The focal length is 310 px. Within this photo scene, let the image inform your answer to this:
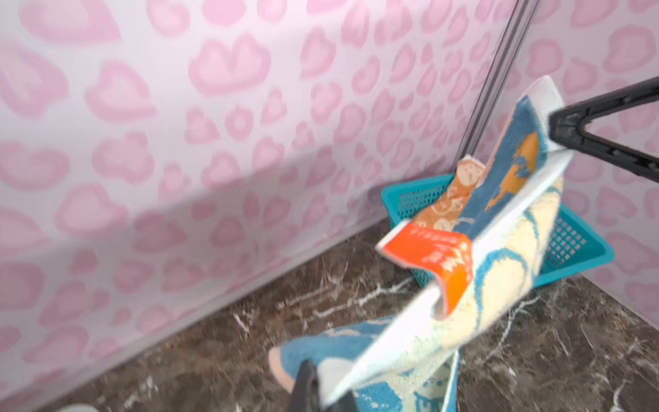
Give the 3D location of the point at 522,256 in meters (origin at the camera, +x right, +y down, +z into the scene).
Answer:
(0.093, 0.023, 0.155)

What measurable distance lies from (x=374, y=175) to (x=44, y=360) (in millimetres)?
608

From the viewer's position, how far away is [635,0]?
518mm

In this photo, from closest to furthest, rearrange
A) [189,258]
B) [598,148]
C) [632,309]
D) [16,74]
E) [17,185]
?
[598,148] < [16,74] < [17,185] < [189,258] < [632,309]

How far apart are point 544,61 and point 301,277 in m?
0.64

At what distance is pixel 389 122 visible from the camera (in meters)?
0.60

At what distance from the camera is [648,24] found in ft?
1.70

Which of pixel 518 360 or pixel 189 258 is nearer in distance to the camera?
pixel 189 258

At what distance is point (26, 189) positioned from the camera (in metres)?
0.31

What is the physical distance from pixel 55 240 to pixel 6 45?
19.9cm

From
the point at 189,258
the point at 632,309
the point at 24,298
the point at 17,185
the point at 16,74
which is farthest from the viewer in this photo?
the point at 632,309

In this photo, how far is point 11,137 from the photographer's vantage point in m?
0.28

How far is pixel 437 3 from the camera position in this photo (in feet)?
1.66

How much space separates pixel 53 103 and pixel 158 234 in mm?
196

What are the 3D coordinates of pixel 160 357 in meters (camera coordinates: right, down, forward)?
(-0.264, 0.220, 0.487)

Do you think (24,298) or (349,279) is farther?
(349,279)

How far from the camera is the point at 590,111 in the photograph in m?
0.17

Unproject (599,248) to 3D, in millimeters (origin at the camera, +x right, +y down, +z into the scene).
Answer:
(480, 70, 578)

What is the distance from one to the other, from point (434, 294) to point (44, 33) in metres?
0.36

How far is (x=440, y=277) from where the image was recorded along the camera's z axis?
0.358 feet

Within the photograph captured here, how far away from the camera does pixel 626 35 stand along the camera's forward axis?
542 millimetres

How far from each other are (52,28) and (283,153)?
291mm
